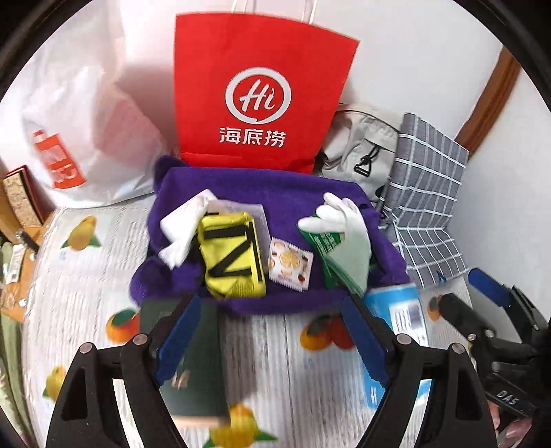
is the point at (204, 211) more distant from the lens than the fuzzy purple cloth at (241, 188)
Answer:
No
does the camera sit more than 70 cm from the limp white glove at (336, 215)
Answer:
No
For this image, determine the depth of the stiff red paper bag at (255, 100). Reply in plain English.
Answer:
The distance between the lens and the stiff red paper bag at (255, 100) is 23.3 cm.
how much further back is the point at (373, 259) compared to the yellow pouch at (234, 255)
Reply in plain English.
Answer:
The depth gap between the yellow pouch at (234, 255) and the farther point at (373, 259) is 4.8 cm.
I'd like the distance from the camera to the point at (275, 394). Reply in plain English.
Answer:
Seen from the camera, the point at (275, 394) lies at a depth of 19.4 cm.
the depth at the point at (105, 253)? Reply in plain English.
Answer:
By my estimate, the point at (105, 253) is 23.2 cm from the camera.
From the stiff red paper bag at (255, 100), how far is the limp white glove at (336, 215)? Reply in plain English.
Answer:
A straight line from the stiff red paper bag at (255, 100) to the limp white glove at (336, 215) would be 19.2 cm long.
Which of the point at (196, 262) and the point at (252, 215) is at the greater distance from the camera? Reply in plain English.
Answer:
Of the point at (196, 262) and the point at (252, 215), the one with the larger depth is the point at (252, 215).
